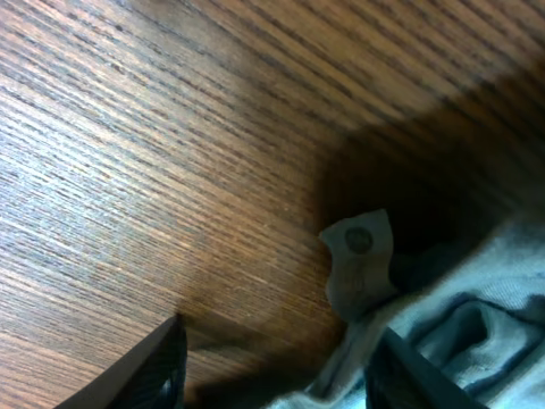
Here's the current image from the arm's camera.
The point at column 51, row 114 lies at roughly 75 millimeters from the camera.
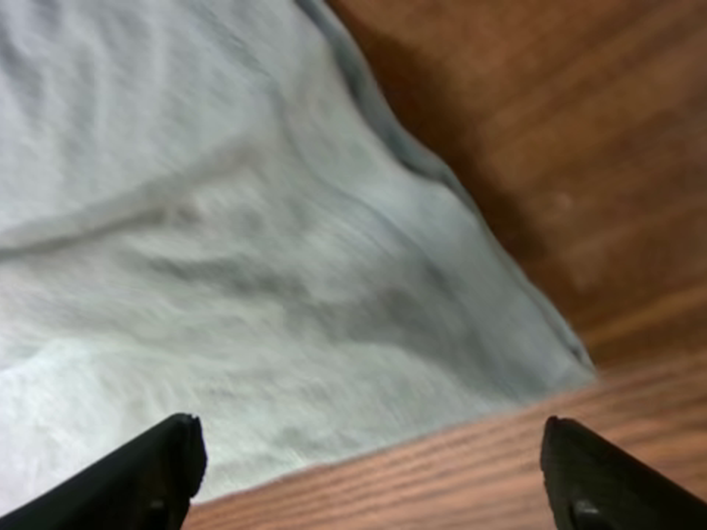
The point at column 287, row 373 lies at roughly 133 millimeters from the camera.
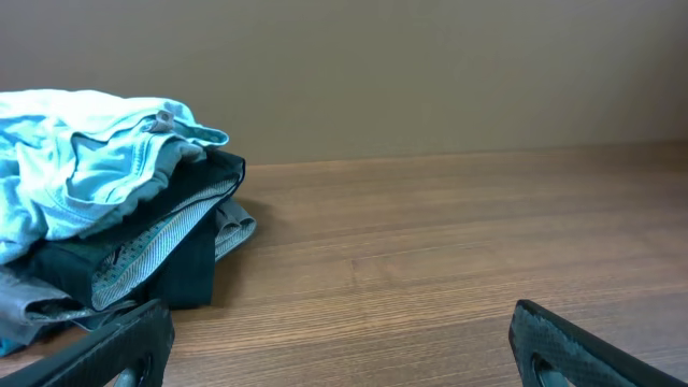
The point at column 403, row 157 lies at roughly 644 millimeters from the camera.
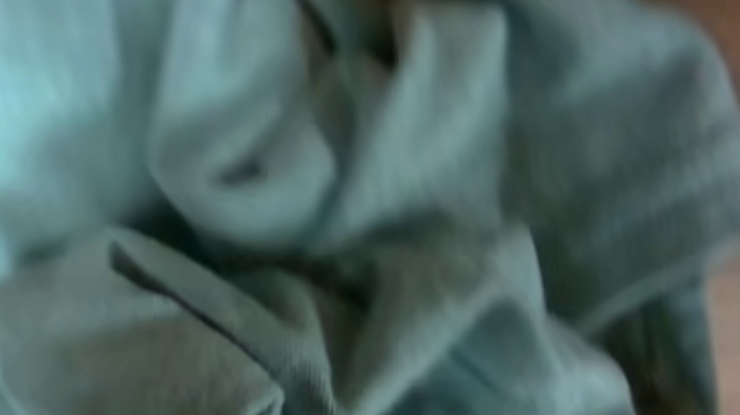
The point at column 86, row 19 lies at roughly 102 millimeters from the camera.
